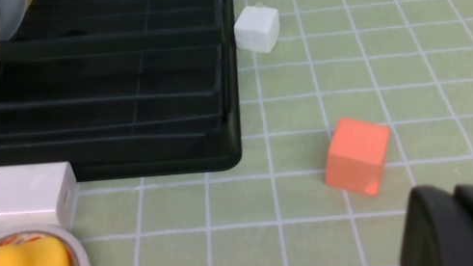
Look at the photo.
Let me know whether the orange cube located at (358, 156) exceeds 90 mm in width.

No.

Could you estimate how far the small white cube located at (255, 29) is from the camera? Answer in a sentence.

Seen from the camera, the small white cube located at (255, 29) lies at a depth of 569 mm.

Looking at this photo, what's the depth of the orange cube located at (358, 156)? Answer in a sentence.

The image puts the orange cube located at (358, 156) at a depth of 421 mm.

